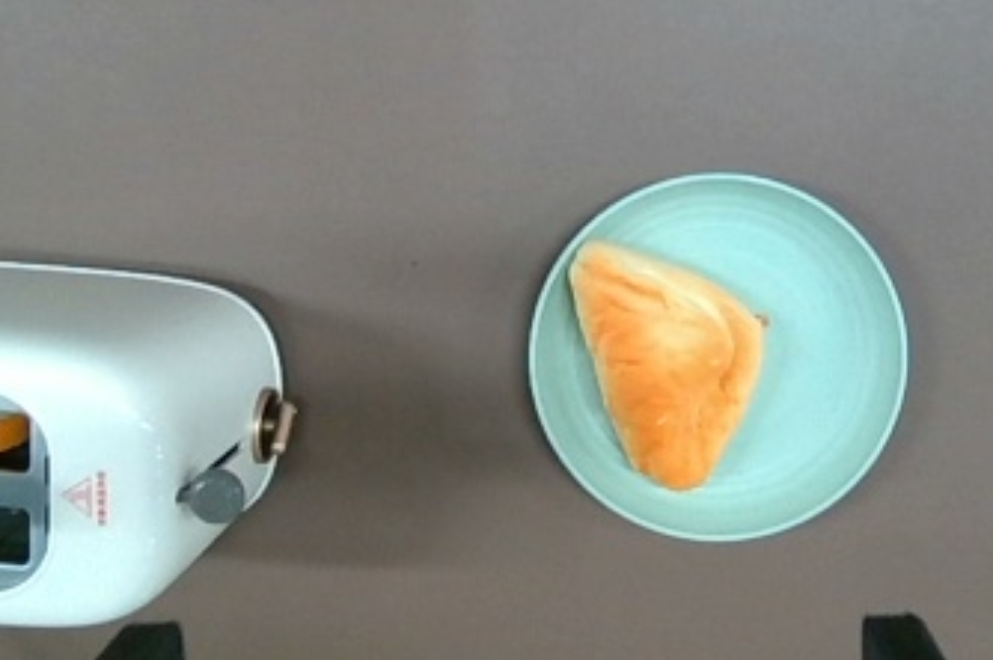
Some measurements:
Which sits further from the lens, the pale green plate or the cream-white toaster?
The pale green plate
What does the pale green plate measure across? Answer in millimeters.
203 millimetres
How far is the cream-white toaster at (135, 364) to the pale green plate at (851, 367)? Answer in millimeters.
359 millimetres
